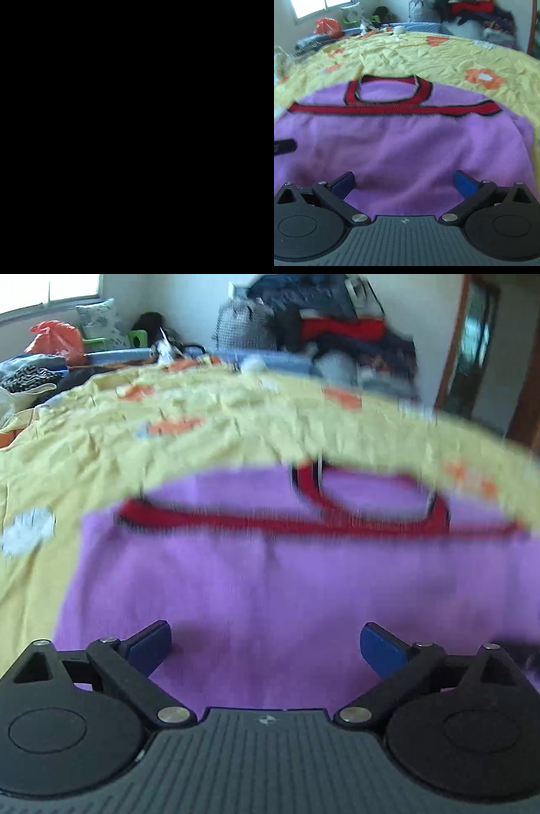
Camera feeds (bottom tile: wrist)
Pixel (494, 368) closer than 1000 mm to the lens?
no
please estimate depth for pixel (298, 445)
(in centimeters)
36.8 cm
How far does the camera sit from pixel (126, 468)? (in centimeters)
29.1 cm
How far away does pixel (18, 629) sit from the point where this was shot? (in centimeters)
14.8 cm
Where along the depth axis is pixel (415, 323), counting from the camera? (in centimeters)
166.0 cm
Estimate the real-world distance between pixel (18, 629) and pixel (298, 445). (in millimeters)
346 mm
